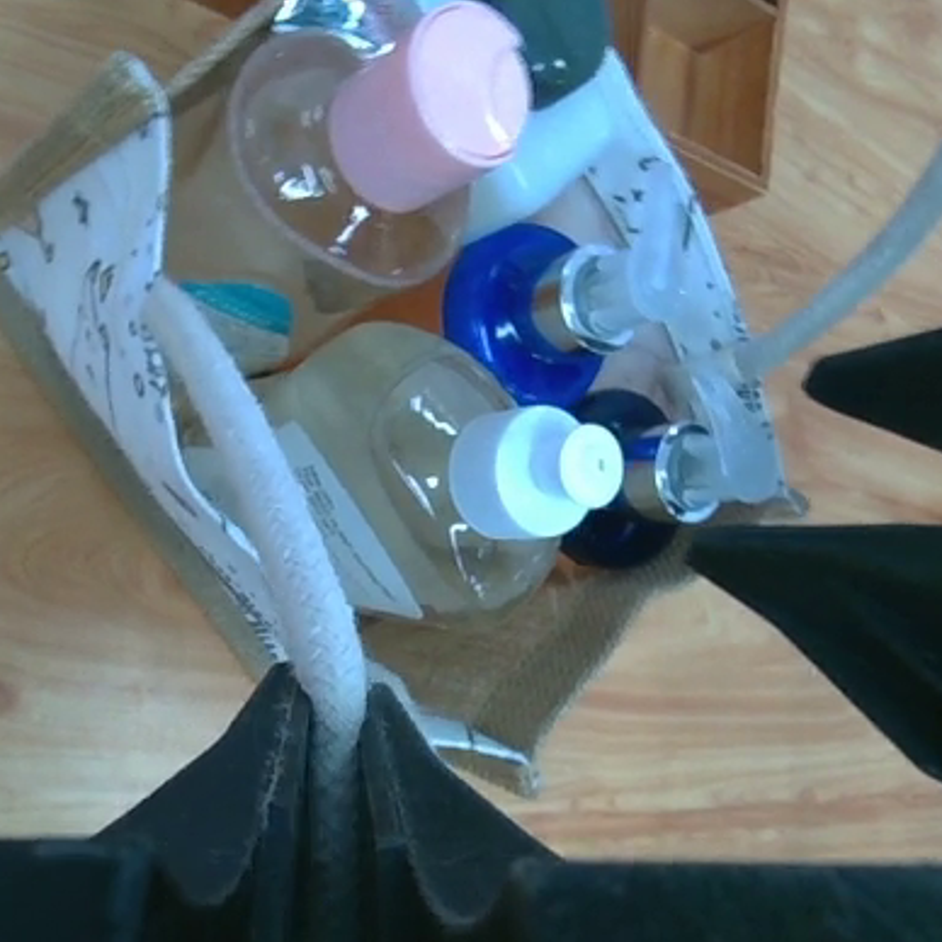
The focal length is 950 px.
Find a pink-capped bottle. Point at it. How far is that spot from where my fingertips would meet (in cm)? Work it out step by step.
Where the fingertips would meet: pixel (332, 692), depth ≈ 14.9 cm
Pink-capped bottle: pixel (433, 93), depth ≈ 16.9 cm
Forward = object depth − fingertip depth = 16.9 − 14.9 = 2.0 cm
Right of the fingertips ≈ 1.8 cm
Down from the fingertips ≈ -10.5 cm
Total distance = √(forward² + right² + down²) = √(2.0² + 1.8² + (-10.5)²) = 10.8 cm
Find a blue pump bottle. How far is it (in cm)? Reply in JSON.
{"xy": [530, 292], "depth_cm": 25.6}
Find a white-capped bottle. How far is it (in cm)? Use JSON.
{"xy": [537, 469], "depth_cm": 20.8}
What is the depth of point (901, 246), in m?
0.24
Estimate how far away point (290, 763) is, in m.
0.11
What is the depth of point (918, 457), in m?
0.60
